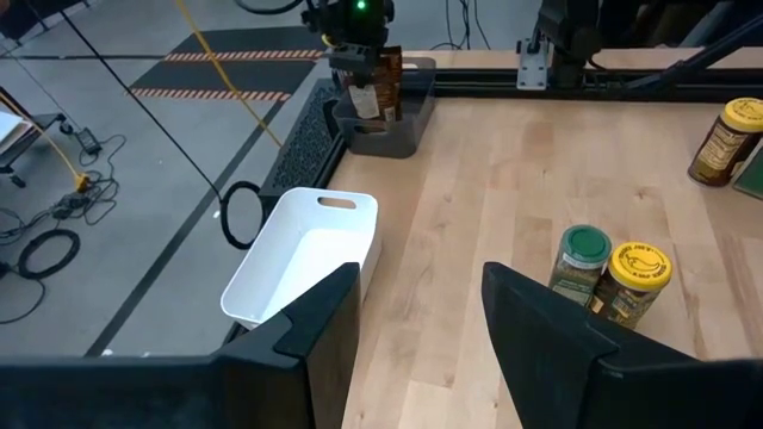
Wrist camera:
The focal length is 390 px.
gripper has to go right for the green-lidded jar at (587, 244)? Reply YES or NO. YES.
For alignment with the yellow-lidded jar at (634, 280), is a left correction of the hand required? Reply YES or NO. NO.
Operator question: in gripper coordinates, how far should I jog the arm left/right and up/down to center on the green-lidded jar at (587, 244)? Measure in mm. Right: 184 millimetres, then down: 95 millimetres.
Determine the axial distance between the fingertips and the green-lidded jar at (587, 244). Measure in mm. 244 millimetres.
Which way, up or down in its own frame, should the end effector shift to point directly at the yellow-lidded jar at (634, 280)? Down.
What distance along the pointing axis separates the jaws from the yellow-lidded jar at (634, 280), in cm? 20.6 centimetres.
